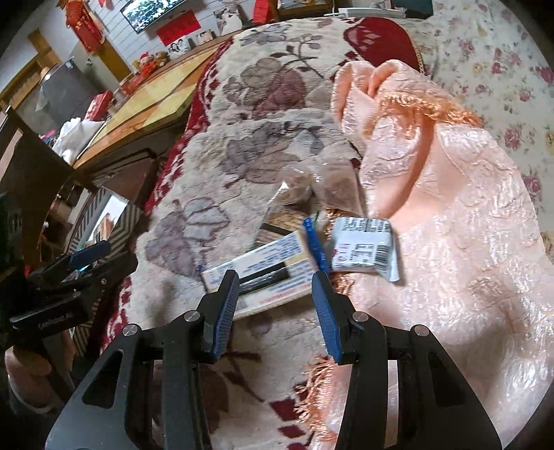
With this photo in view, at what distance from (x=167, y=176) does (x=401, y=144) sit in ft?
1.227

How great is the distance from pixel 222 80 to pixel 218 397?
0.539 metres

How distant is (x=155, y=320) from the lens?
0.740 feet

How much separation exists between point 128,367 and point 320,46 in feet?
1.563

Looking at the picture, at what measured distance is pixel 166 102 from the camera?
1.797 ft

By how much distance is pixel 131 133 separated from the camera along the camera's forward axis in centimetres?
55.6

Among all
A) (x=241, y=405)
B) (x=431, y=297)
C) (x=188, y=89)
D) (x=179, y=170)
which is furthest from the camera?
(x=188, y=89)

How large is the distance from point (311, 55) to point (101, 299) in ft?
1.886

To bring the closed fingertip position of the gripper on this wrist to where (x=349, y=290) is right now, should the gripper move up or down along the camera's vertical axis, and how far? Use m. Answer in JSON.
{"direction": "down", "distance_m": 0.023}

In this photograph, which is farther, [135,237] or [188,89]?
[188,89]

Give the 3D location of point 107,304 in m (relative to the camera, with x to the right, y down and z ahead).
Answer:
(-0.297, 0.139, 0.274)

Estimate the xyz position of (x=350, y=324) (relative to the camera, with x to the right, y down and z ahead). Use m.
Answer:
(0.030, 0.039, 0.074)

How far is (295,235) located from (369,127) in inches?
5.96

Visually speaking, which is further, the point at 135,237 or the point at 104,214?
the point at 104,214

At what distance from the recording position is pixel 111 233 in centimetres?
26.7

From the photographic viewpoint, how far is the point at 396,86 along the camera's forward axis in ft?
0.501

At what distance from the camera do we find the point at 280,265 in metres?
0.181

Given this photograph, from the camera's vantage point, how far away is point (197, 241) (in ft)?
0.837

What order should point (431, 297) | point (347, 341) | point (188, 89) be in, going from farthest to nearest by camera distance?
point (188, 89), point (431, 297), point (347, 341)

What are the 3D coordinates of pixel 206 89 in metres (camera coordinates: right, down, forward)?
(-0.156, -0.313, 0.396)

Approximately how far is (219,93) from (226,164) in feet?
0.675

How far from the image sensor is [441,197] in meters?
0.155

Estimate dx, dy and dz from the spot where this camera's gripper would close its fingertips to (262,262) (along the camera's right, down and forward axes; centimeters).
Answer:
(-1.2, -0.4, 5.7)

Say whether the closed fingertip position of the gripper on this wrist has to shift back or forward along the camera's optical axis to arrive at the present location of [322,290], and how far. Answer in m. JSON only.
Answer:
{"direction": "back", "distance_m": 0.029}

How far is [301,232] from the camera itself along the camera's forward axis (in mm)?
185

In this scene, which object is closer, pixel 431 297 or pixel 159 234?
pixel 431 297

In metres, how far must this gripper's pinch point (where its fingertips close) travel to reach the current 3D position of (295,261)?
0.052
